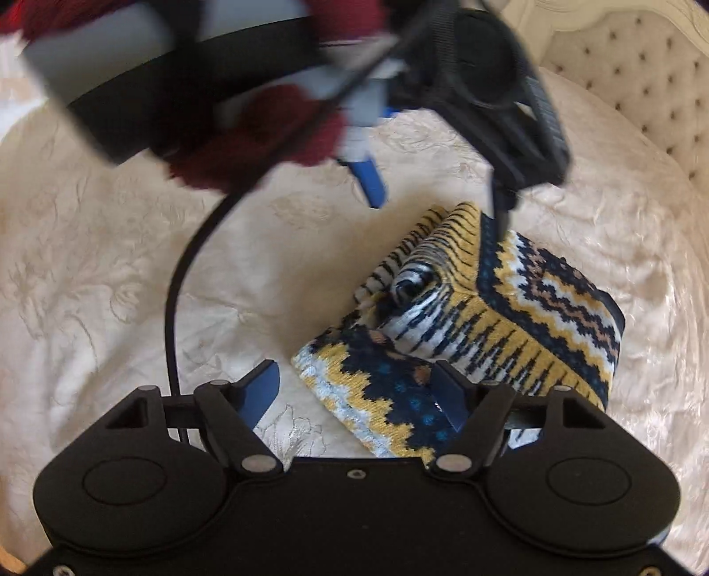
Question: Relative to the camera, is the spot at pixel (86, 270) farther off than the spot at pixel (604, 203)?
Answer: No.

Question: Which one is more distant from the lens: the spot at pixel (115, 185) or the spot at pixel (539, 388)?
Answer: The spot at pixel (115, 185) is farther.

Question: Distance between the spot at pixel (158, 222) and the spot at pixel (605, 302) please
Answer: roughly 408 millimetres

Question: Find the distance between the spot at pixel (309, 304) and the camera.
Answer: It's about 241 millimetres away.

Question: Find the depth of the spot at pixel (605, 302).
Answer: About 249 millimetres.

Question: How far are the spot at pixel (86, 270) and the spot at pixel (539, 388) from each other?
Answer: Around 335 millimetres, point to point.

